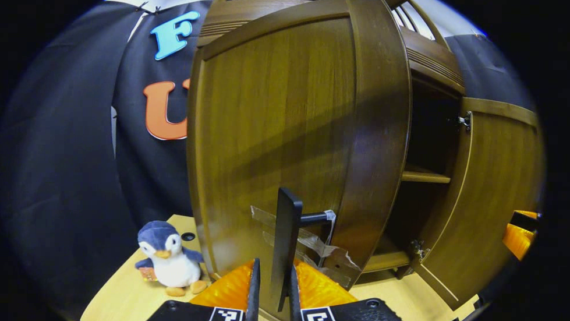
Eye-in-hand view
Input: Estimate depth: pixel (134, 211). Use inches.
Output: 24.3 in.
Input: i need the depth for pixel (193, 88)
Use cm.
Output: 22.8 cm.
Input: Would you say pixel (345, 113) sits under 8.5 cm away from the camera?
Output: No.
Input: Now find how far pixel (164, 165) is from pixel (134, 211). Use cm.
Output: 30.7 cm.
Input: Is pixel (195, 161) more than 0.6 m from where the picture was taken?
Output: No.
